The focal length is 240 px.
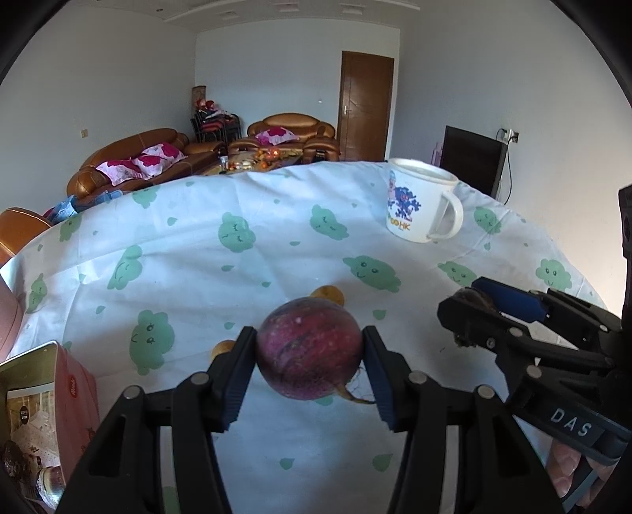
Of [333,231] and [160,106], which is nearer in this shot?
[333,231]

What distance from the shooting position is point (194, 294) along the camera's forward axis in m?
0.207

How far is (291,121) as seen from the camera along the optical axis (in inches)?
124.06

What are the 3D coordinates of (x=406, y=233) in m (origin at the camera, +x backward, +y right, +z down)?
(-0.301, 0.130, -0.050)

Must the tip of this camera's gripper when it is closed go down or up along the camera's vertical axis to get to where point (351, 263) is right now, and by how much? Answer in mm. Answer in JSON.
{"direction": "up", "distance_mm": 43}

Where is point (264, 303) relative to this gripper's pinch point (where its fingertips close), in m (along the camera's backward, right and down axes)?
(-0.073, -0.038, -0.006)

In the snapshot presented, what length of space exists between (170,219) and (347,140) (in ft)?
13.538

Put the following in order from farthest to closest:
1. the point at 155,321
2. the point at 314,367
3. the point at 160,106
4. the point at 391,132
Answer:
the point at 391,132, the point at 160,106, the point at 155,321, the point at 314,367

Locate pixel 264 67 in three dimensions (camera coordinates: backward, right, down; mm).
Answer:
(-2906, -736, -3381)

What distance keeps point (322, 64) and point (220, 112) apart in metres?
1.860

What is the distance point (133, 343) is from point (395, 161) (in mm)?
365

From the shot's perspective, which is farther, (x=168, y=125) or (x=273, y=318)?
(x=168, y=125)

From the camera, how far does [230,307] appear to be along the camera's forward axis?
198 mm

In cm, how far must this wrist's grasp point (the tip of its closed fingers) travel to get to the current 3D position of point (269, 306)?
7.8

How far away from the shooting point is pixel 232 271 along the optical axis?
23.6 centimetres

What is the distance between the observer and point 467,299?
0.116 m

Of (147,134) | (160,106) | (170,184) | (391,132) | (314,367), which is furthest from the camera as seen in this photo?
(391,132)

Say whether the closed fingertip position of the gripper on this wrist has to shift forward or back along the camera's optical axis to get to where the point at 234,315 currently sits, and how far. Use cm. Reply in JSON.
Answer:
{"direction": "forward", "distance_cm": 6.1}

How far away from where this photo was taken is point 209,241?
0.276 metres

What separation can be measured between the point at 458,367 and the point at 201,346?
7.91 inches

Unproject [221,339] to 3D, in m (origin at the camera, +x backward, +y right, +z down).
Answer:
(-0.171, -0.067, 0.053)

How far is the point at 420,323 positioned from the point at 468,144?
5.465 ft

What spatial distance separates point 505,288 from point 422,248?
179 mm

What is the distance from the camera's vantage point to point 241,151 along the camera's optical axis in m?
2.892

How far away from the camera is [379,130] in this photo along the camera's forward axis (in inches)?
138.89

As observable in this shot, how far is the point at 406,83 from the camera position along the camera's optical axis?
263.0cm
